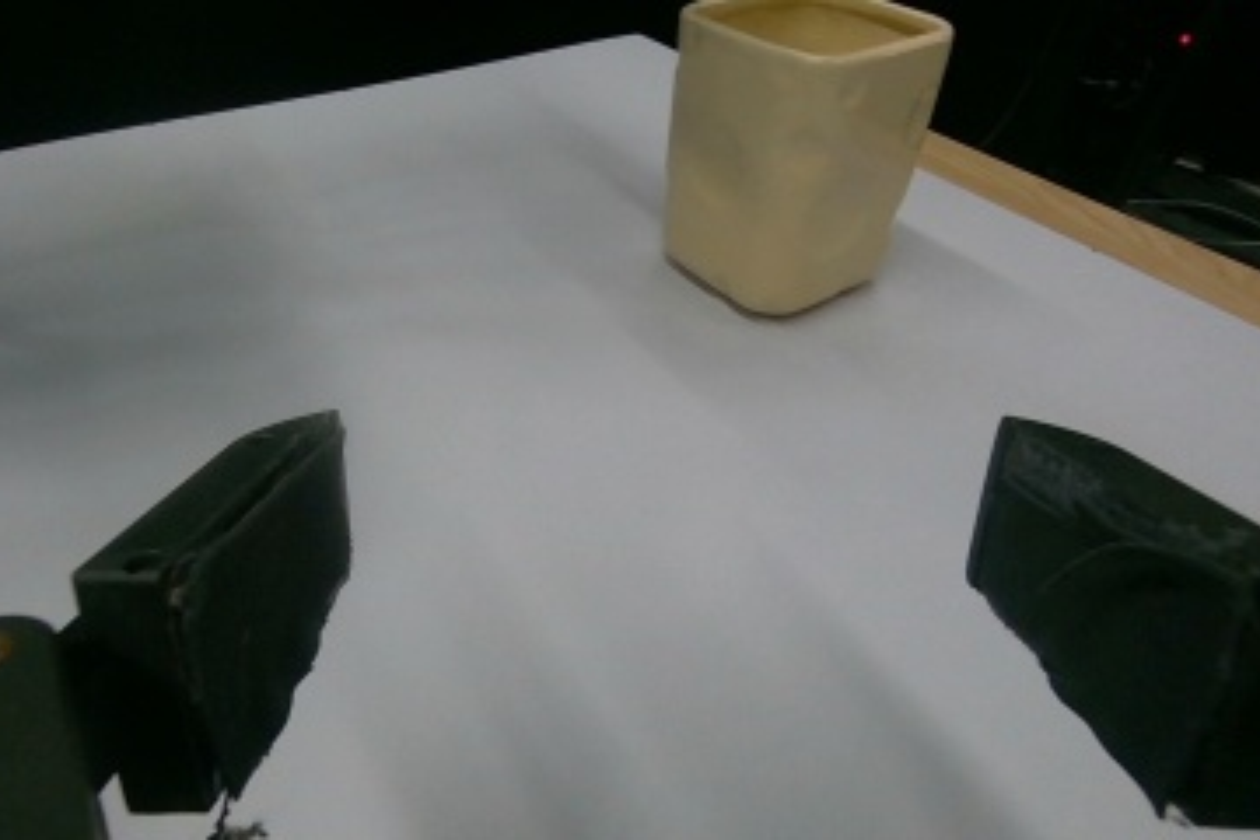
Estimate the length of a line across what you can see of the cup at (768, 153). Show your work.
Actual size ≈ 9.8 cm
Endpoints: (671, 144), (915, 167)
Apparent size = √((915 − 671)² + (167 − 144)²) = 245 px
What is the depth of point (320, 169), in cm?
43.2
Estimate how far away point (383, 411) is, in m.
0.287
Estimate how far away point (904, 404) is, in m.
0.290
